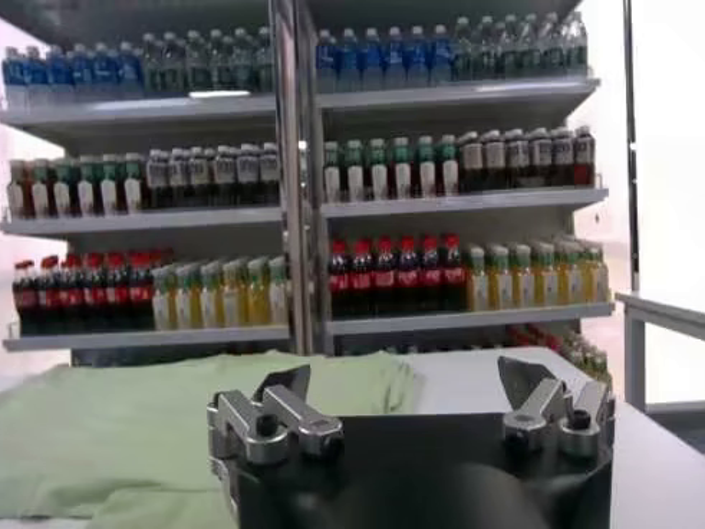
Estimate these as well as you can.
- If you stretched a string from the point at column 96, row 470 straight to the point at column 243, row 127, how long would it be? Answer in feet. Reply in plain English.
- Just about 4.1 feet.
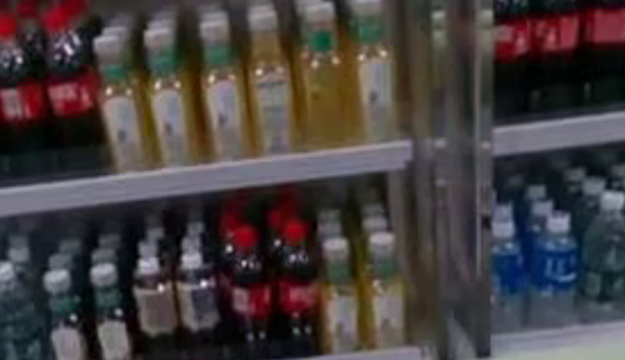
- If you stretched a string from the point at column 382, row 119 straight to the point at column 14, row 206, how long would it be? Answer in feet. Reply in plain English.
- Just about 1.7 feet.
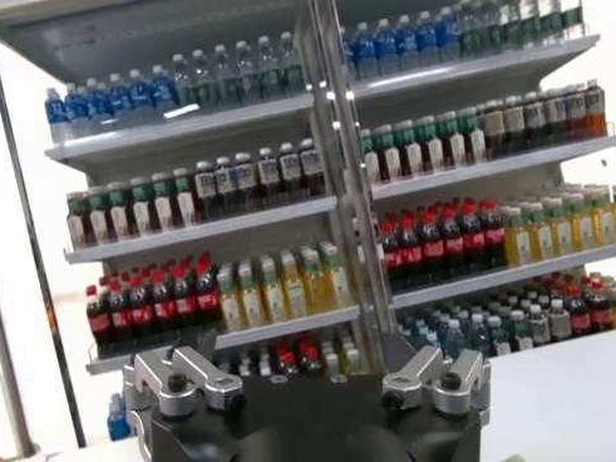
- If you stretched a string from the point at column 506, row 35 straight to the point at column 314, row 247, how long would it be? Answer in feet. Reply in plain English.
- Just about 3.1 feet.
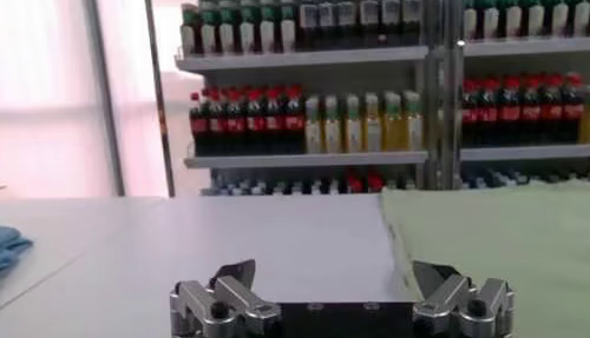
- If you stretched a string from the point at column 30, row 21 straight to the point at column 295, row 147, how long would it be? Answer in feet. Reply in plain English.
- Just about 5.4 feet.
